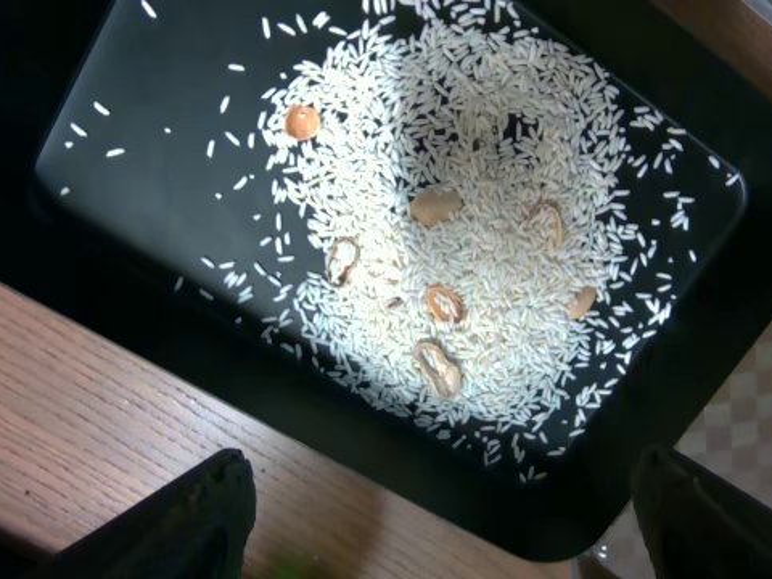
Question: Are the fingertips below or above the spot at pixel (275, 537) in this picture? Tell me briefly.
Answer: In the picture, the fingertips are above the spot at pixel (275, 537).

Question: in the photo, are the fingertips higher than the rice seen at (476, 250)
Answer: No.

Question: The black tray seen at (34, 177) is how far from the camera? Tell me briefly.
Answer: Depth: 19.6 cm.

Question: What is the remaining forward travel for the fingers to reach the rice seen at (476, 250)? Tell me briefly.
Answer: Roughly 12.5 cm ahead of the tips.

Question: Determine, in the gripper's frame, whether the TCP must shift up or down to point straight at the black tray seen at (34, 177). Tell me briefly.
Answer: It's up in the gripper's frame.

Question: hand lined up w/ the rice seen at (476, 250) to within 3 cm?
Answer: Yes.

